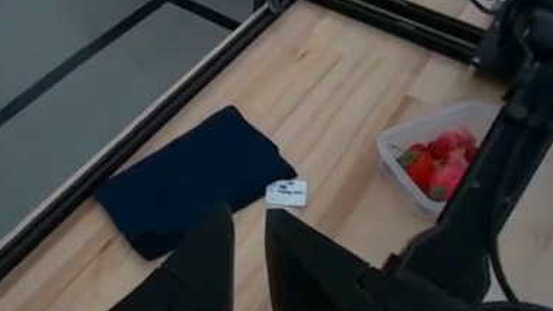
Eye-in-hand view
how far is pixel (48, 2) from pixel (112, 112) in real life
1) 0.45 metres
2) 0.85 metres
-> 2
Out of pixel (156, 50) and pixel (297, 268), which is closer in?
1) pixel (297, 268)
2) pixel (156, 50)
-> 1
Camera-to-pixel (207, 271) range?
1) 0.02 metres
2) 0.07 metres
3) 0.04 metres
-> 2
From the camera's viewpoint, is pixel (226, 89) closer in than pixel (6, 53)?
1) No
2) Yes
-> 2
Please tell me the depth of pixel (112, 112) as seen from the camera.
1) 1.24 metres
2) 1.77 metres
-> 2
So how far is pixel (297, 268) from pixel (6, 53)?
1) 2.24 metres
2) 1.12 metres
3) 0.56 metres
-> 1
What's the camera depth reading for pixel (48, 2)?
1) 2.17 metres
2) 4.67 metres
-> 1
